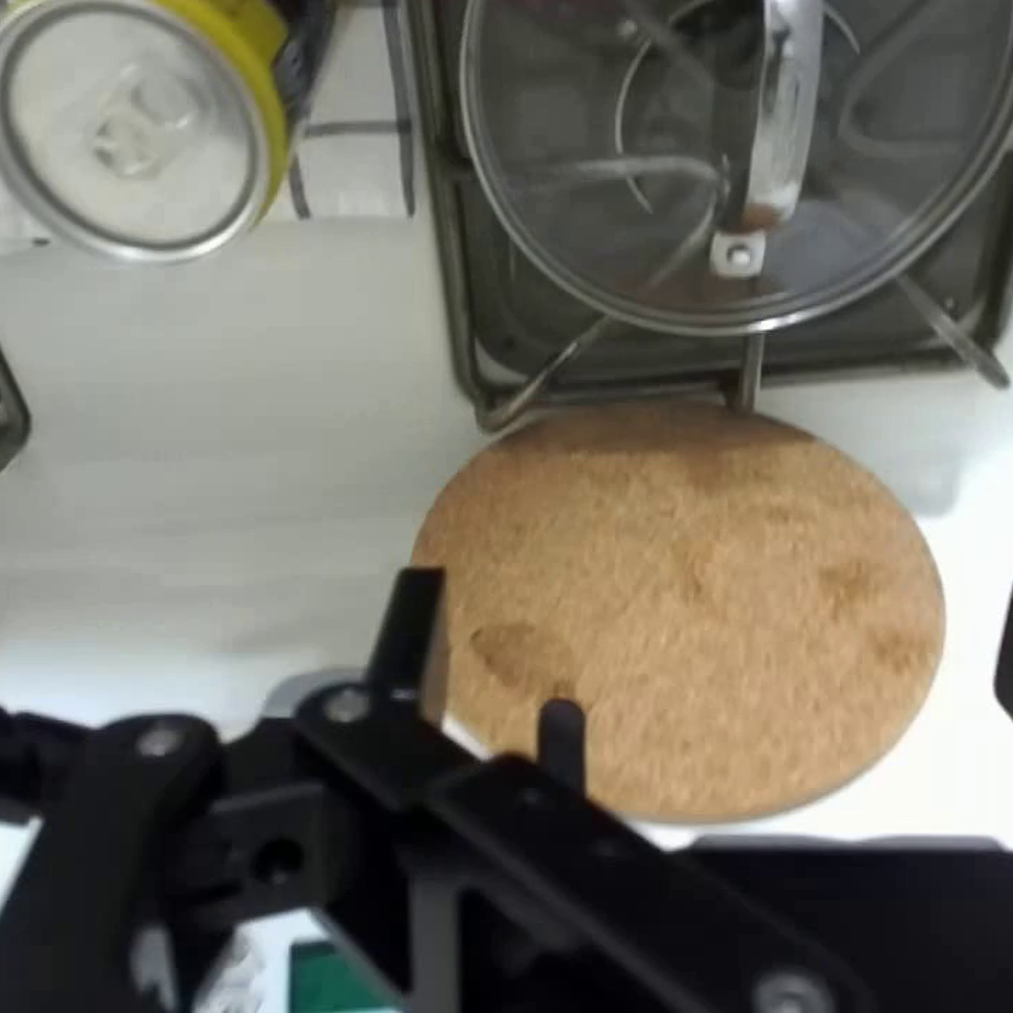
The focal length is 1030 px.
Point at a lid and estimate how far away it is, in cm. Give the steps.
Pixel: (733, 149)
Endpoints: (476, 167), (996, 167)
Size in pixels = 996 − 476 = 520 px
Actual size ≈ 17.2 cm
Depth = focal length × actual size ÷ size in pixels = 1030 × 17.2 ÷ 520 = 34.1 cm
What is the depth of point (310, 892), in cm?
11.6
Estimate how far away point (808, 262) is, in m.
0.354
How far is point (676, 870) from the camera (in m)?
0.083
